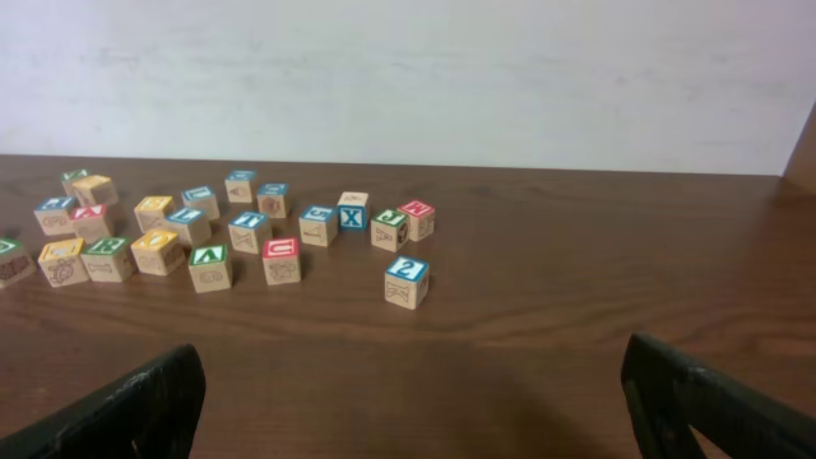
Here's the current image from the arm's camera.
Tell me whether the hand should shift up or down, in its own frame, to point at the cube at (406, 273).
down

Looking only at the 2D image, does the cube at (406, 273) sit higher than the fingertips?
yes

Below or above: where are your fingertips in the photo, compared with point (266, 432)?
above

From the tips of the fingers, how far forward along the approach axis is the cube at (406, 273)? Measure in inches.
8.9 inches

